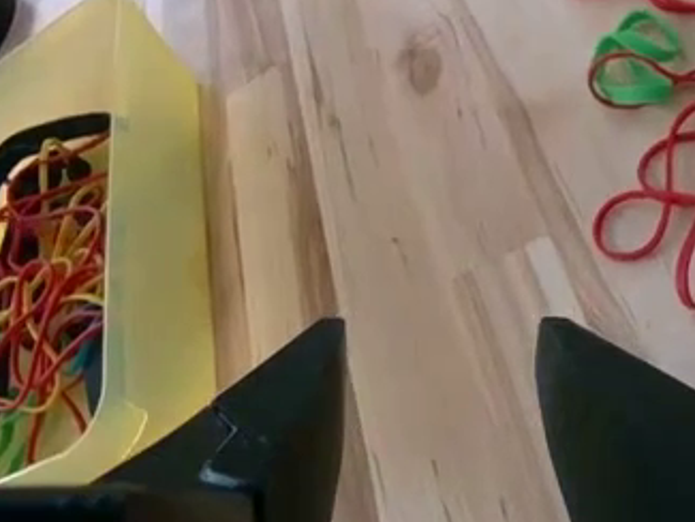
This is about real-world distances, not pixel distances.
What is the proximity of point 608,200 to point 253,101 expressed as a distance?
0.20 metres

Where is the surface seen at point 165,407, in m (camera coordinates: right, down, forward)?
(-0.064, 0.052, 0.252)

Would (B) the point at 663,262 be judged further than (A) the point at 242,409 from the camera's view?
Yes

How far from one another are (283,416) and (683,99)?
0.697 feet

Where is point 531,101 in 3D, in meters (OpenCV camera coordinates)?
(0.072, -0.063, 0.266)

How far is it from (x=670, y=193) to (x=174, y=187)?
0.21 meters

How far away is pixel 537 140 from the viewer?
0.26 m

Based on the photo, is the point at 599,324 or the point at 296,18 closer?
the point at 599,324

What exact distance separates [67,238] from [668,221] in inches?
10.96

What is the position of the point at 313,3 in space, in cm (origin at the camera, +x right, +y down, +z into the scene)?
(-1.8, -14.0, 37.2)

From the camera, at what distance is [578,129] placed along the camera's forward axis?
249 millimetres

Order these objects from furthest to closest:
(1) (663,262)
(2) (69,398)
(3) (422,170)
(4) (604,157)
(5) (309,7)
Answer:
(5) (309,7)
(2) (69,398)
(3) (422,170)
(4) (604,157)
(1) (663,262)

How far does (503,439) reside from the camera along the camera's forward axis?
0.21m

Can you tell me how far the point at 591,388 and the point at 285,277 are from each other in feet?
0.72

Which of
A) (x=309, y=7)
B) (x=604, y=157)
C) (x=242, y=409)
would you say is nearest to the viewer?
(x=242, y=409)

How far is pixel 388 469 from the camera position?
0.23 m

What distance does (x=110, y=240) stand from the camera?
0.26 m

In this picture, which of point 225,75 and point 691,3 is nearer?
point 691,3

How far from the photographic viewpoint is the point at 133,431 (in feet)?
0.77

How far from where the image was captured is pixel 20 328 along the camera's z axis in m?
0.33

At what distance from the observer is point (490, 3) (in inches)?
11.88

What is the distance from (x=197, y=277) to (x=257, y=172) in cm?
6.0

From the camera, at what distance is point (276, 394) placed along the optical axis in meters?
0.08
